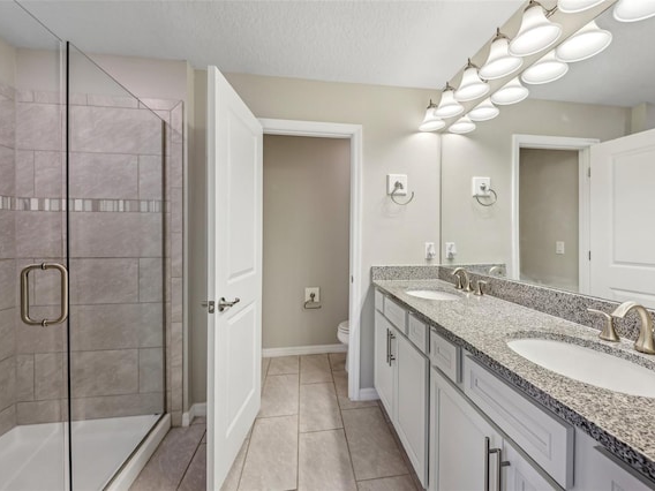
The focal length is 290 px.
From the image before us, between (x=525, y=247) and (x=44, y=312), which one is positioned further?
(x=44, y=312)

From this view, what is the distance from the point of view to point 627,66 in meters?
0.95

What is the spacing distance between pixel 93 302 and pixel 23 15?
1555mm

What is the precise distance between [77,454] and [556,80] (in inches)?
113

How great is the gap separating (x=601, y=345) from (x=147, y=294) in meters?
2.25

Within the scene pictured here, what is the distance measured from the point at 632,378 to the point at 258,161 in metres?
1.99

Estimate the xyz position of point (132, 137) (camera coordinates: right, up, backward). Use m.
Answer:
(-1.20, 0.67, -1.86)

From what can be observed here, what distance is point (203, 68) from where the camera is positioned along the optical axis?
2.03 metres

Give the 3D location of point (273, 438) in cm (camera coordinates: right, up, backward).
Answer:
(-32, -116, -174)

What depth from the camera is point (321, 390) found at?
228 centimetres

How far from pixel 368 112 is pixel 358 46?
0.47 metres

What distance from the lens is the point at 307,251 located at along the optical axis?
2.99 m

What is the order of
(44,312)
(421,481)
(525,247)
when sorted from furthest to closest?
(44,312)
(525,247)
(421,481)

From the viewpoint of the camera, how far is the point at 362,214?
210cm

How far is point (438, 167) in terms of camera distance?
215cm

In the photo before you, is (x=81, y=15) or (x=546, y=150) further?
(x=81, y=15)

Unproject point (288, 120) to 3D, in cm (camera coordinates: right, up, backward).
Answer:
(-27, 89, -206)

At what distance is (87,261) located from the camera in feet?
5.80

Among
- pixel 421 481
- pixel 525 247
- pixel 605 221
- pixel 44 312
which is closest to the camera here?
pixel 605 221

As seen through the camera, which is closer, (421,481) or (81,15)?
(421,481)

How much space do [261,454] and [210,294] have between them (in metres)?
0.99

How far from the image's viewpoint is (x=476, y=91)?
155 cm

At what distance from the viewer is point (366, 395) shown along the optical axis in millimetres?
2121
